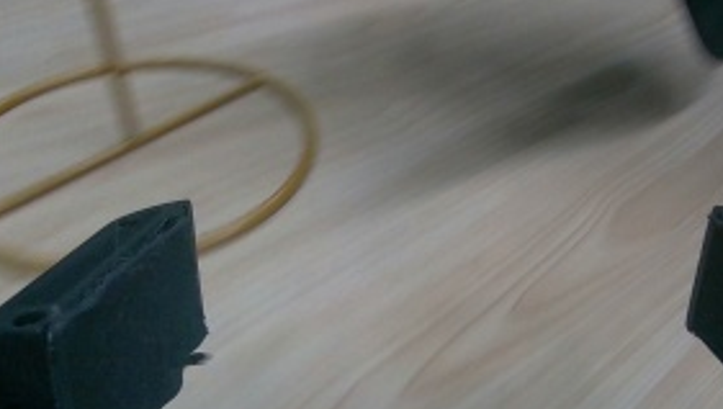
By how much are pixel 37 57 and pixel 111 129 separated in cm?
9.8

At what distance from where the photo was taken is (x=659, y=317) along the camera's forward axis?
0.189 meters

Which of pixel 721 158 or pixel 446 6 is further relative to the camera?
pixel 446 6

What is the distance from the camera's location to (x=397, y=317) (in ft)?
0.622

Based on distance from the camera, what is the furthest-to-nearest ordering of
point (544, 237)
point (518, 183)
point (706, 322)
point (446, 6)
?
point (446, 6) → point (518, 183) → point (544, 237) → point (706, 322)

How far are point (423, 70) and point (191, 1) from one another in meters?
0.182

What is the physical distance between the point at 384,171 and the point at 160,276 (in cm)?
17.7

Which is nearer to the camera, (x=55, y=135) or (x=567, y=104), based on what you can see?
(x=55, y=135)

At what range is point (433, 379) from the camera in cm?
17.1

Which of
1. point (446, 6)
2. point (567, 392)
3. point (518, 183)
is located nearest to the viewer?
point (567, 392)

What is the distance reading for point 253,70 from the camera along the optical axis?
319 mm

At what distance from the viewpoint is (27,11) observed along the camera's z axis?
378 millimetres

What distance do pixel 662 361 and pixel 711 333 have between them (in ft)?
0.339

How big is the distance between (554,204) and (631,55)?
17.5 cm

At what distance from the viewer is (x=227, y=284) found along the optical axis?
0.656 feet

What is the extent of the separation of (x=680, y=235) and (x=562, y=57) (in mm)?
160

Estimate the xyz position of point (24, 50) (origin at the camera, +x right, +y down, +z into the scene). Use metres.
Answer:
(-0.195, -0.090, 0.335)

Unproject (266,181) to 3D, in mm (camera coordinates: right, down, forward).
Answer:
(-41, -10, 244)

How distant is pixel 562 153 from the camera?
0.265 meters

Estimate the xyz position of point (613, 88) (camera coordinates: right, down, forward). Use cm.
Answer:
(14.6, -6.7, 31.6)

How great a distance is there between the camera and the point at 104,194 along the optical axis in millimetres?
237

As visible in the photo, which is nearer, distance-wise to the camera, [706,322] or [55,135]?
[706,322]

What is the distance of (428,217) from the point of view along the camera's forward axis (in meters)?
0.229
